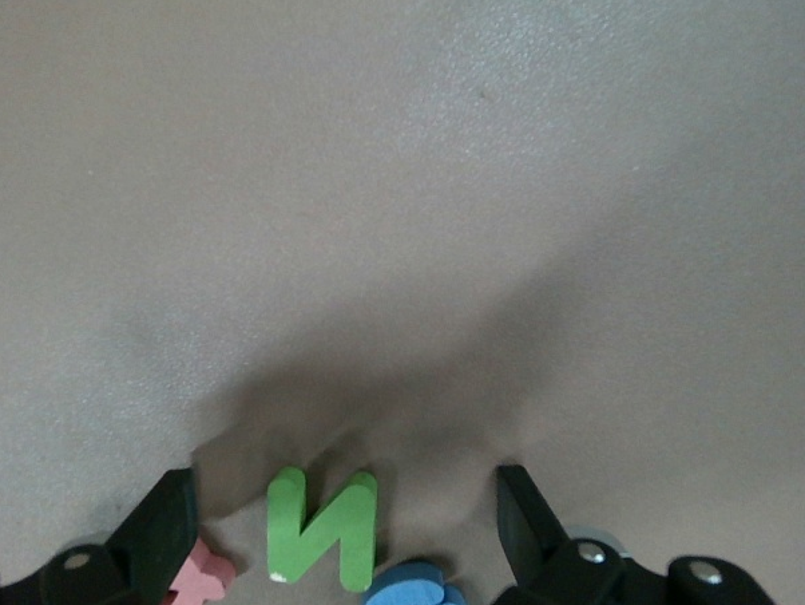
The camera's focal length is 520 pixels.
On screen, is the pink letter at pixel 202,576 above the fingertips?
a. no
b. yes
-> a. no
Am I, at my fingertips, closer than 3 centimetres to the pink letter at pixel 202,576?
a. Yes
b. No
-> b. No
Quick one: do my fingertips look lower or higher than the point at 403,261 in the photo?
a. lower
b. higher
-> a. lower
